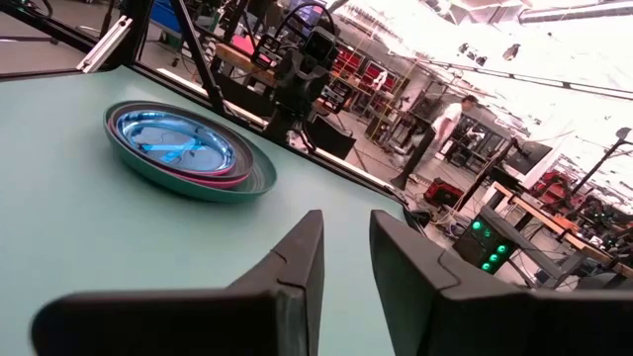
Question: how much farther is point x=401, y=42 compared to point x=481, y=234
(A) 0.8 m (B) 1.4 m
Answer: (B)

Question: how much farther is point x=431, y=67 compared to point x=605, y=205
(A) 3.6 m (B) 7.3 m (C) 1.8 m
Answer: (C)

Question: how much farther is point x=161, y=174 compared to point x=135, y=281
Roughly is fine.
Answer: 0.1 m

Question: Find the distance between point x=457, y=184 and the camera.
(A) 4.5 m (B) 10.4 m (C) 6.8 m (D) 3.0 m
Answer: (A)

